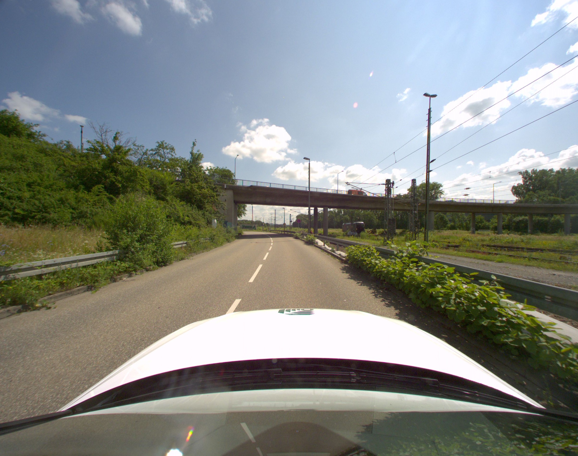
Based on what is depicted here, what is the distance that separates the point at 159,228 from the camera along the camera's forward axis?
9211 millimetres

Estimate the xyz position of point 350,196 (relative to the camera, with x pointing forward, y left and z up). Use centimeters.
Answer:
(4377, -1167, 610)

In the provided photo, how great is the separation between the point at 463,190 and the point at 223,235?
82.3 ft

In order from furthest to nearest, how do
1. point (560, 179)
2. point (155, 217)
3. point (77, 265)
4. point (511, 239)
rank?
point (511, 239) → point (560, 179) → point (155, 217) → point (77, 265)

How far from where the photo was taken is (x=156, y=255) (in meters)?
8.78

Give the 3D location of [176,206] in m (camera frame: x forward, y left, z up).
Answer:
(17.39, 9.37, 1.60)

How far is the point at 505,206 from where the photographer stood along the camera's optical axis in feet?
193

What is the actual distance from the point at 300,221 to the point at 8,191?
89.2 feet

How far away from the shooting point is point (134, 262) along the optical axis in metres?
7.44

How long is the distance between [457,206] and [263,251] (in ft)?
206

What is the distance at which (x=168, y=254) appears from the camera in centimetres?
942

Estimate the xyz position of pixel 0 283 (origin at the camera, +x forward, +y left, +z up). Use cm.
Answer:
(437, 590, -114)

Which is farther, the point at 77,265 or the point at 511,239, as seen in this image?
the point at 511,239

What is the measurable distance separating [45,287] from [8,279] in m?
0.59

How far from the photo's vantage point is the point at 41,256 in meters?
6.44

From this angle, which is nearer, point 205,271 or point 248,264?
point 205,271

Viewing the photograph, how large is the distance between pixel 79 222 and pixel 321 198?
3590 centimetres

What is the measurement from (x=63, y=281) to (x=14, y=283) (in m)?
0.83

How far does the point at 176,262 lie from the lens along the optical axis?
10.4m

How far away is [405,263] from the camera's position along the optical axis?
15.4ft

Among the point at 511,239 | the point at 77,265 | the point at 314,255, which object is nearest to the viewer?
the point at 77,265

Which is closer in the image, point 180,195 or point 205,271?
point 205,271

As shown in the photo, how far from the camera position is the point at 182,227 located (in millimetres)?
15289
